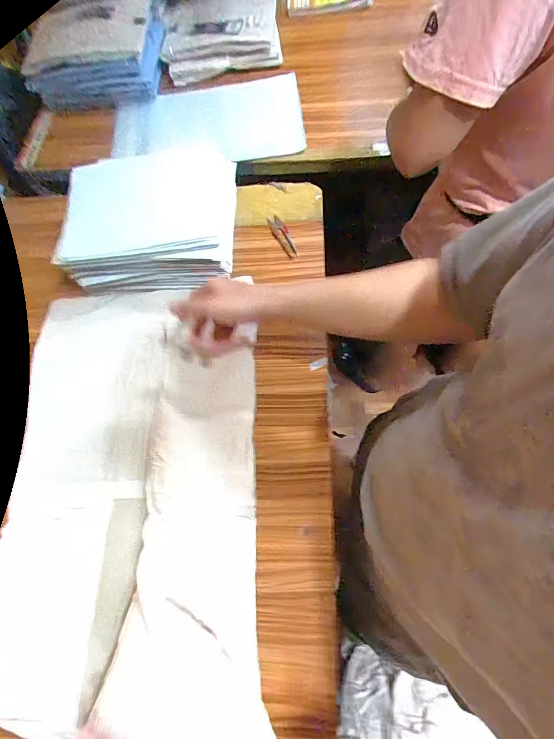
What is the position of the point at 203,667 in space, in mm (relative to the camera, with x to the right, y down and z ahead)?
(-83, 332, 402)

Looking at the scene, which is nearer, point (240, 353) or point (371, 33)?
point (240, 353)

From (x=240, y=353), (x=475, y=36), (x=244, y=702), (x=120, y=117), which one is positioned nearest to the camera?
(x=475, y=36)

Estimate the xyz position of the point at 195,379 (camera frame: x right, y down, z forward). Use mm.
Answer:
(-127, 16, 561)

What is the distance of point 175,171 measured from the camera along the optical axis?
622 millimetres

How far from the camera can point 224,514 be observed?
47.0cm

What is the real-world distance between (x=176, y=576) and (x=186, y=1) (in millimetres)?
1113

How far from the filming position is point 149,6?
0.793m

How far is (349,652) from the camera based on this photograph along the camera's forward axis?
80.6 cm

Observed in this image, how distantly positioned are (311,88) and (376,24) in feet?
0.973

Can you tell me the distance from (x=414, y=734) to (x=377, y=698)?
0.276ft

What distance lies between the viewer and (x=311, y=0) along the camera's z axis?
3.531 ft

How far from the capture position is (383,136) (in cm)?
72.1

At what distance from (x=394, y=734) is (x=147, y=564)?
0.595m

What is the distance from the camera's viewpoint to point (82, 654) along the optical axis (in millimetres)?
442

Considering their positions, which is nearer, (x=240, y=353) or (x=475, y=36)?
(x=475, y=36)

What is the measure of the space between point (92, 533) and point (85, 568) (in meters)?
0.043

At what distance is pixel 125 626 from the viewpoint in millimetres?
395

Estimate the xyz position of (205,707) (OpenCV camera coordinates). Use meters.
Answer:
(-0.077, 0.362, 0.385)

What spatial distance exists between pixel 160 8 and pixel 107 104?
0.865 ft

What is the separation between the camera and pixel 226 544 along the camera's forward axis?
0.462 m

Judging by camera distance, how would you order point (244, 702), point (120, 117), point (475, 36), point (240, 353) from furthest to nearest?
point (120, 117) → point (240, 353) → point (244, 702) → point (475, 36)

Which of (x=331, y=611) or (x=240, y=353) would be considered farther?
(x=240, y=353)
